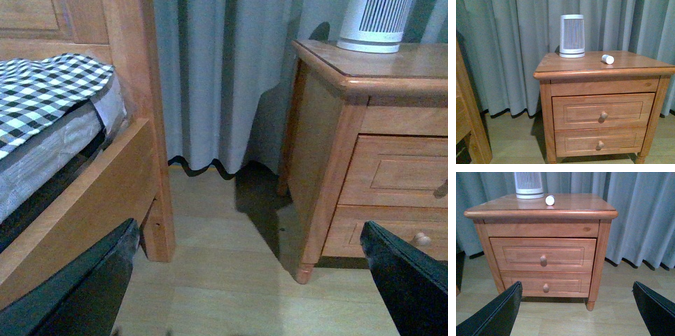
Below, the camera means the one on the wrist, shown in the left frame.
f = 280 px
the nightstand seen at (x=329, y=160) z-depth (cm) ... 45.9
the spot at pixel (x=51, y=58) z-depth (cm) ... 43.9
the spot at pixel (x=125, y=55) z-depth (cm) ... 42.9
the spot at pixel (x=69, y=284) z-depth (cm) ... 6.8
the spot at pixel (x=34, y=202) z-depth (cm) ... 27.4
the spot at pixel (x=234, y=229) z-depth (cm) ... 80.5
camera-to-spot at pixel (x=144, y=315) distance (cm) ... 58.6
sensor-to-spot at pixel (x=181, y=230) distance (cm) ... 79.6
